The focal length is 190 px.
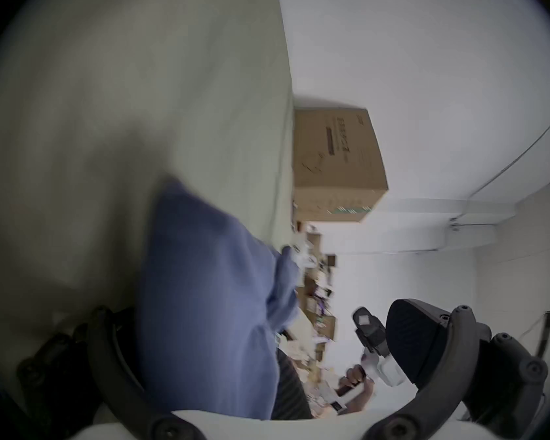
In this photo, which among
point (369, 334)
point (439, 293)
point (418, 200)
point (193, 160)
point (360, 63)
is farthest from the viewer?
point (439, 293)

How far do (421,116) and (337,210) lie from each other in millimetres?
944

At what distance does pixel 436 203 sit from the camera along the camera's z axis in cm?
207.6

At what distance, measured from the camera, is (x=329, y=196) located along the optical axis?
0.915m

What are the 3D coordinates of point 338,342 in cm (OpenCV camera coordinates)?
(103.9, 206.8, 257.3)

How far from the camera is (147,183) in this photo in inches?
2.36

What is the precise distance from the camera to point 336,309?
277.7 centimetres

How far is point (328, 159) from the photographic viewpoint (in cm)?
90.8

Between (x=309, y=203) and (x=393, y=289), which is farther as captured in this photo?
(x=393, y=289)

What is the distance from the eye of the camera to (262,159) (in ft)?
0.896

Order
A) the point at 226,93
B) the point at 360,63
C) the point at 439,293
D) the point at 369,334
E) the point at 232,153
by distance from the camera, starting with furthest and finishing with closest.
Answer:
the point at 439,293 > the point at 360,63 > the point at 369,334 > the point at 232,153 > the point at 226,93

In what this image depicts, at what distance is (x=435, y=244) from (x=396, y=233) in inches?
38.03

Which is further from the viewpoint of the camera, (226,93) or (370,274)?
(370,274)

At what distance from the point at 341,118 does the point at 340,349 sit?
3272 mm

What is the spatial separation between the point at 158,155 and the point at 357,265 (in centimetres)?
336.2

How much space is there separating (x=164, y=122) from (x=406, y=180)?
7.405 feet

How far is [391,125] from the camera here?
105.8cm

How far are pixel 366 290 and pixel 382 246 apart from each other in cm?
82.7

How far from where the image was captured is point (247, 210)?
0.206 metres

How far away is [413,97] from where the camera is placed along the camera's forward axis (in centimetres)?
78.2

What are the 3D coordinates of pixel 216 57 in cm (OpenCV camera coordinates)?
(-4.3, -11.4, 9.4)

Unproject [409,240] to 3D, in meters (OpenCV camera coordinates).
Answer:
(2.495, 0.395, 2.885)

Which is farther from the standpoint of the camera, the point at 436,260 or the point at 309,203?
the point at 436,260
